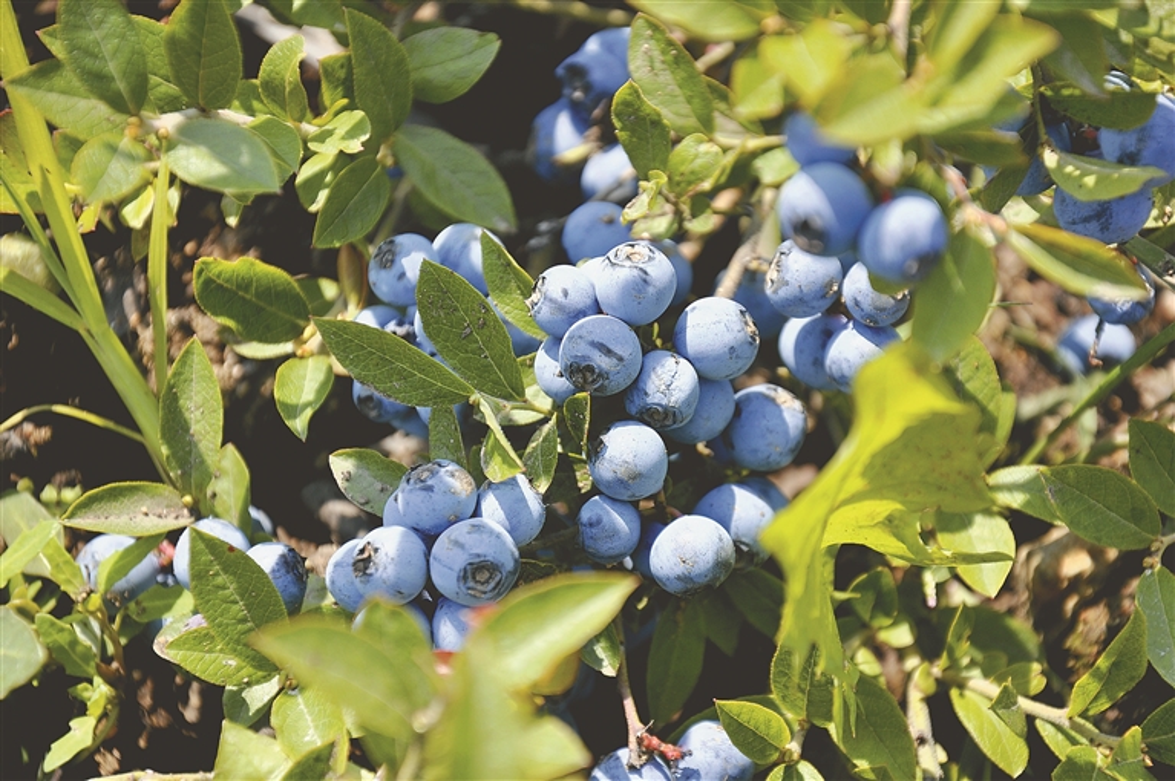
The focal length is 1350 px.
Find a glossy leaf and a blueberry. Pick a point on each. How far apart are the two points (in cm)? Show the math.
Glossy leaf: pixel (468, 333), depth ≈ 23.2 cm
Blueberry: pixel (1103, 215), depth ≈ 22.2 cm
Difference in the image plane ≈ 10.7 cm
Depth difference = 23.2 - 22.2 = 1.0 cm
Total distance = √(difference in the image plane² + depth difference²) = √(10.7² + 1.0²) = 10.7 cm
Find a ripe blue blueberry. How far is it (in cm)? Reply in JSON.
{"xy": [903, 239], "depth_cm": 18.2}
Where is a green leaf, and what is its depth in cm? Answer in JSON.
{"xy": [1082, 503], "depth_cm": 24.3}
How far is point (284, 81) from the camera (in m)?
0.255
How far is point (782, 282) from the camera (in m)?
0.239
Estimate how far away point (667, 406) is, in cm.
23.0
